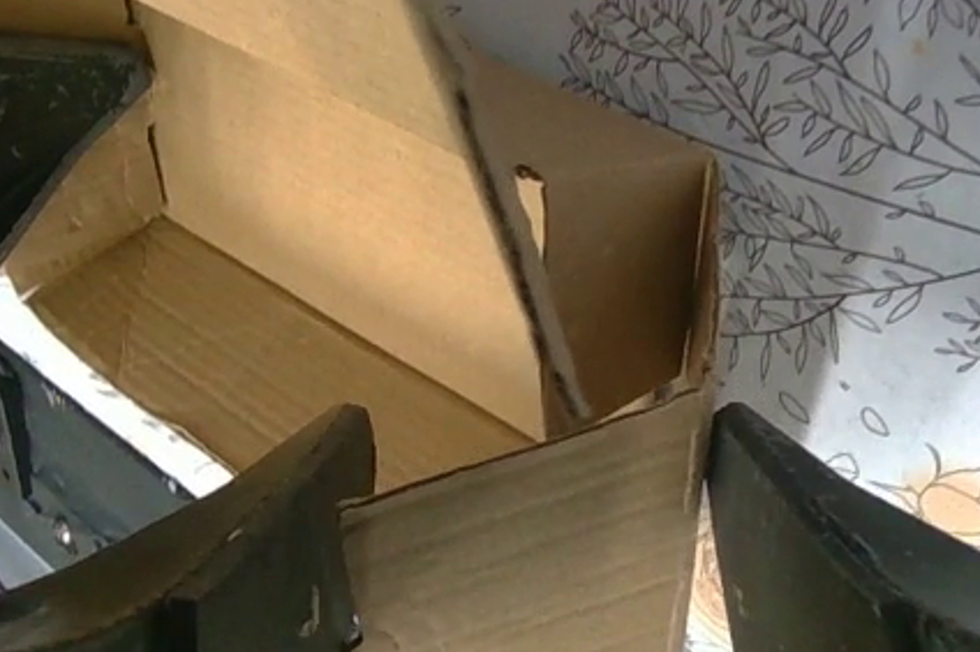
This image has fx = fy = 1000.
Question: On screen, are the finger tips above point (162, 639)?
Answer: yes

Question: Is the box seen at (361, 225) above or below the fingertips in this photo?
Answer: above

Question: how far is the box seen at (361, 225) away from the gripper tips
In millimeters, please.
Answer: ~103 millimeters

